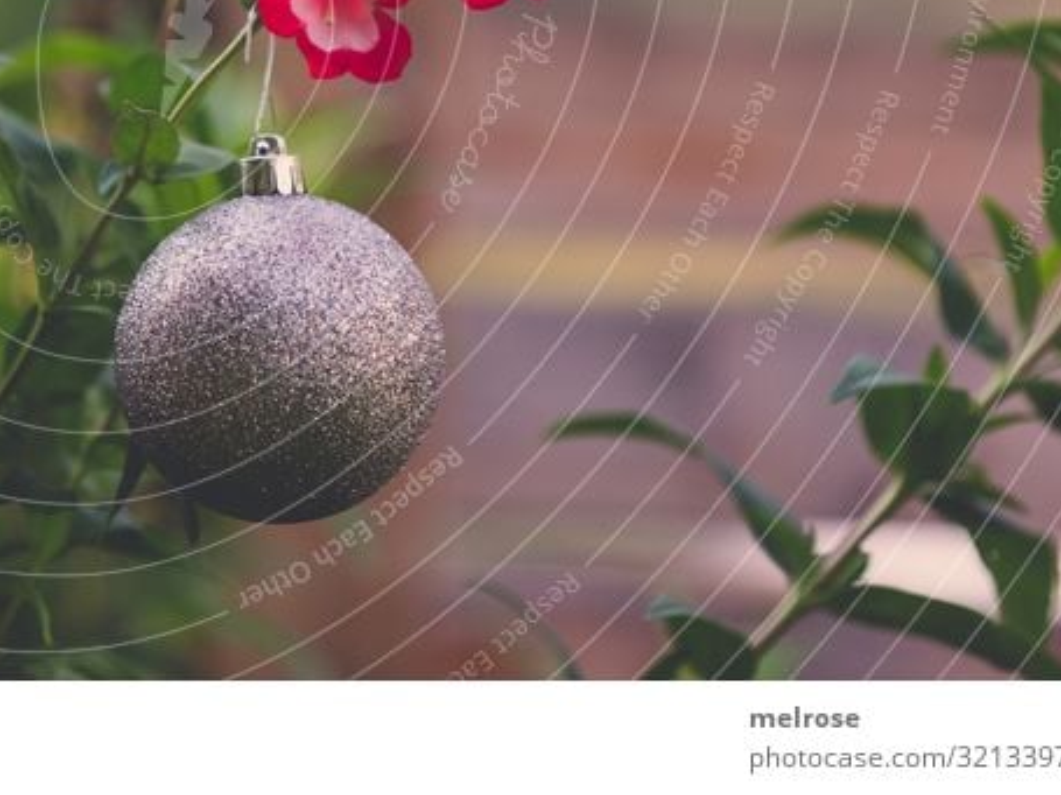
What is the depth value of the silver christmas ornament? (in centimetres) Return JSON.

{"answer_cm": 50.4}

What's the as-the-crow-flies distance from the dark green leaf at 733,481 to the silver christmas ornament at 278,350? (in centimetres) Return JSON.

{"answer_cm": 15.9}

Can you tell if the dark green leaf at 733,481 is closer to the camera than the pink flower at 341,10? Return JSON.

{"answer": false}

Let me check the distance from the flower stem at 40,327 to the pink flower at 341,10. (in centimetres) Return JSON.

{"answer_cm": 8.5}

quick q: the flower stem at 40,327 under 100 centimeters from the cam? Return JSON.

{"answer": true}

